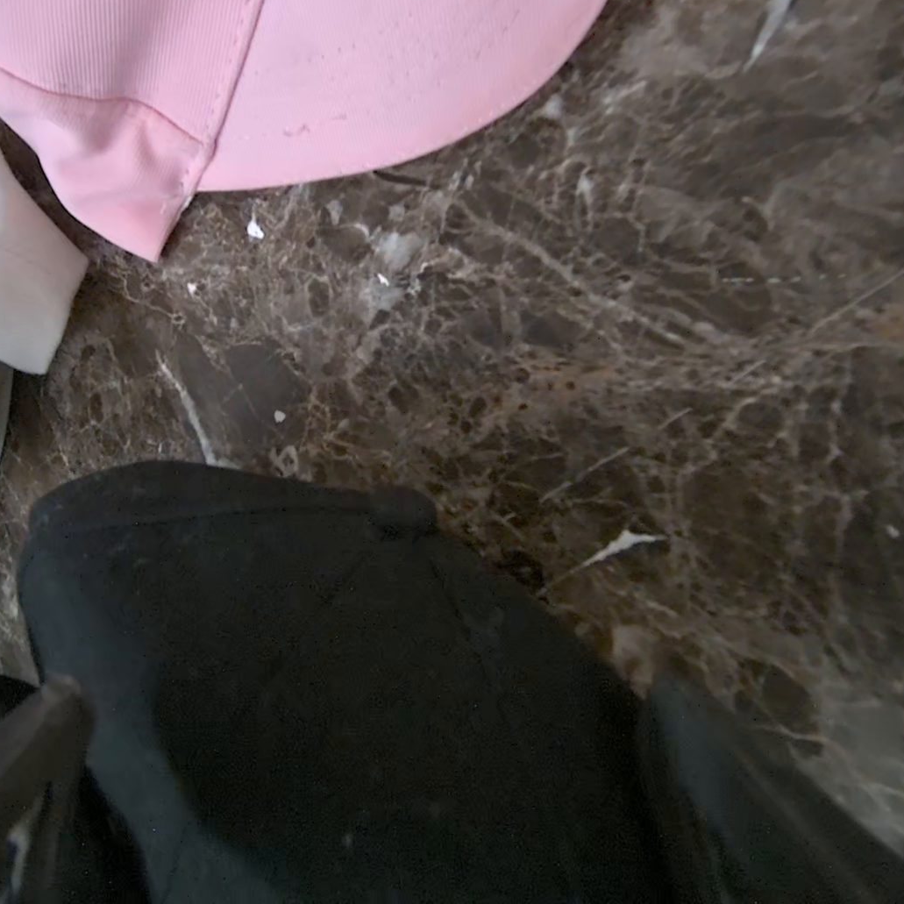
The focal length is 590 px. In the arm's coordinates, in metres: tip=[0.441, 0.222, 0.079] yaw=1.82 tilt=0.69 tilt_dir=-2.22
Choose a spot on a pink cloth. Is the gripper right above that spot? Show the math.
Pink cloth: pixel (215, 21)
Spot straight below the gripper: (485, 597)
Error right in the picture ~ -0.060 m
Error up in the picture ~ 0.140 m
Picture right, in the arm's axes = (cos(yaw), sin(yaw)) = (cos(1.82), sin(1.82)) = (-0.247, 0.969)
Picture up, in the arm's axes = (-sin(yaw), cos(yaw)) = (-0.969, -0.247)
Move = error right * picture right + error up * picture up = -0.060 * (-0.247, 0.969) + 0.140 * (-0.969, -0.247) = (-0.121, -0.093) m
Target = tip + move = (0.441, 0.222) + (-0.121, -0.093) = (0.320, 0.129) m
Distance to move = sqrt((-0.121)**2 + (-0.093)**2) = 0.153 m
Lined up (within 0.02 m)? 0.153 >= 0.02, so no
